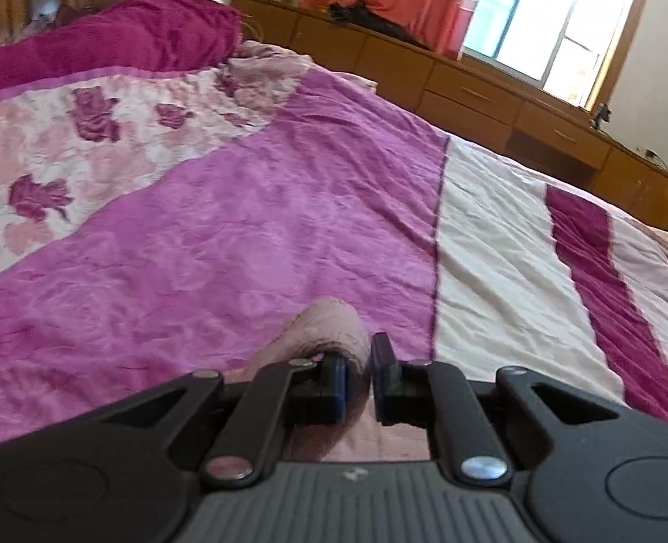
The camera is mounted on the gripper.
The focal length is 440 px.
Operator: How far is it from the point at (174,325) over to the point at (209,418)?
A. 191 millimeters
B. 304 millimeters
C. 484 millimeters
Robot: B.
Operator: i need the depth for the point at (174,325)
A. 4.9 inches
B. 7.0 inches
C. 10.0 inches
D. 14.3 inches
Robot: D.
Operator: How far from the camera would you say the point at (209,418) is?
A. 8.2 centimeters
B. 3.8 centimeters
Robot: A.
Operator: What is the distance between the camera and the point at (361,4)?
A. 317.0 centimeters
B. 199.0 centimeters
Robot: B.
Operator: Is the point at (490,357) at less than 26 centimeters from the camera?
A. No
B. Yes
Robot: A.
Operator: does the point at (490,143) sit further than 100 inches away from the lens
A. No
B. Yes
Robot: A.
